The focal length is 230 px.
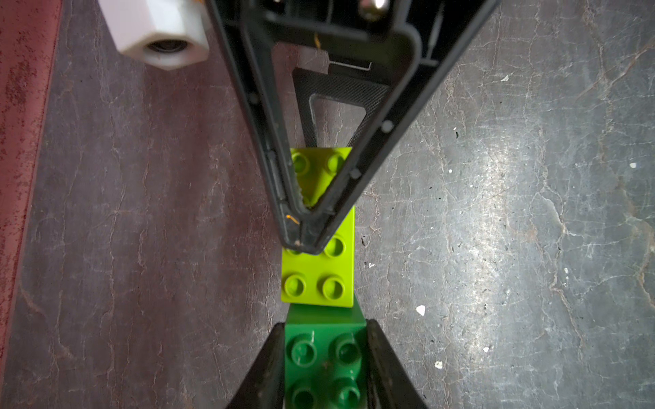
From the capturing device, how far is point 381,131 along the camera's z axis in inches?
2.40

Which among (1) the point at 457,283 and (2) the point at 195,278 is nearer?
(1) the point at 457,283

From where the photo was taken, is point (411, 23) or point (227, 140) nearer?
point (411, 23)

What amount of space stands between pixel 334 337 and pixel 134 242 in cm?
28.4

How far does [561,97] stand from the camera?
0.209 meters

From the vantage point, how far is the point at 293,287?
98mm

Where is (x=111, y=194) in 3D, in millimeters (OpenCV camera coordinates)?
(-252, -9, 271)

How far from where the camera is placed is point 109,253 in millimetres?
268

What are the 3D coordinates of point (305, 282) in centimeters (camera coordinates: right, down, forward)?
(-0.8, 3.1, 9.7)

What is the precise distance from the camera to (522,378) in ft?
0.668

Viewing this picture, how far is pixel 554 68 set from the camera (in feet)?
0.692

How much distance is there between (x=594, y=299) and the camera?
0.651 feet

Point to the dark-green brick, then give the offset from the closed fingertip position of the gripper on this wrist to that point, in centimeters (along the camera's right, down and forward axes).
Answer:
(324, 357), offset (0.0, 0.4, -1.0)

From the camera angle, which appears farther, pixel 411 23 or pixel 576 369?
pixel 576 369

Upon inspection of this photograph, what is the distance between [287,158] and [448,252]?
0.202m

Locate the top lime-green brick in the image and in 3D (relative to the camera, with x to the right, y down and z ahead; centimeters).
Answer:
(319, 276), at (-0.3, 2.9, 9.7)

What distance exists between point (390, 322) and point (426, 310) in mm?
35

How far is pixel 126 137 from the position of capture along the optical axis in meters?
0.271

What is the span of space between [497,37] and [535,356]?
0.907 ft
